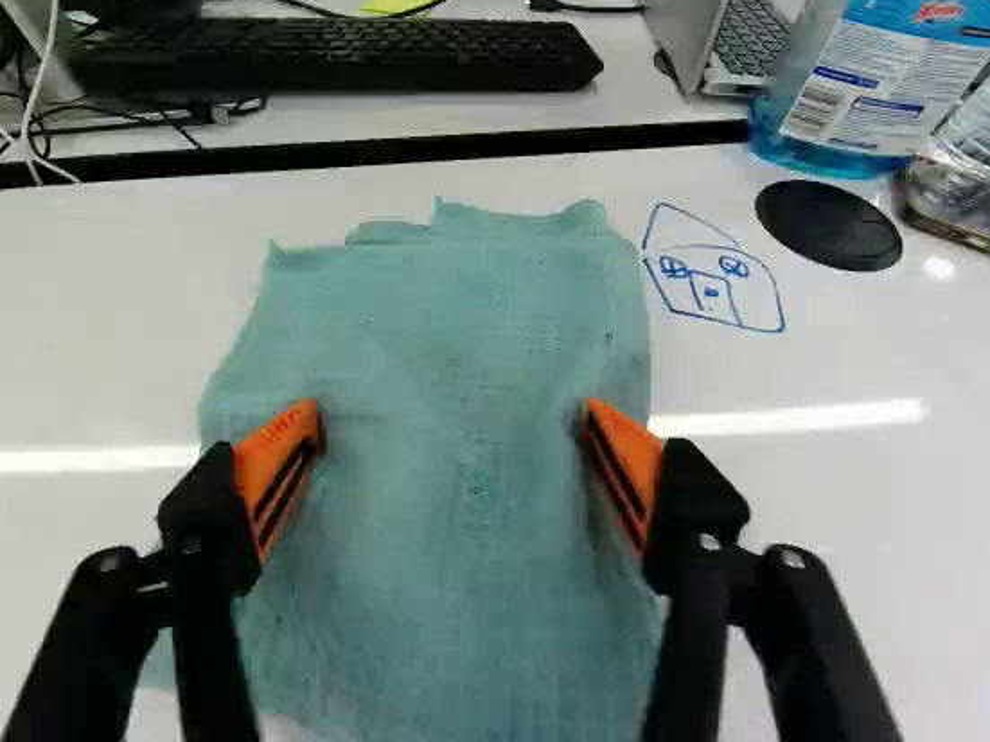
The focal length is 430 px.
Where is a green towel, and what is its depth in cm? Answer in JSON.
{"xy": [450, 593], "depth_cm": 15.1}
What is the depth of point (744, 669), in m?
0.148
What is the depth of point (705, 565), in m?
0.106
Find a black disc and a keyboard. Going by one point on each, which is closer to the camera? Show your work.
Black disc: pixel (829, 225), depth ≈ 28.2 cm
Keyboard: pixel (218, 54), depth ≈ 35.5 cm
Depths: 28.2 < 35.5
Closer: black disc
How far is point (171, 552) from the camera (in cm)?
10.7
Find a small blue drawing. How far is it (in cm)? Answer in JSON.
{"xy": [708, 279], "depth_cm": 26.0}
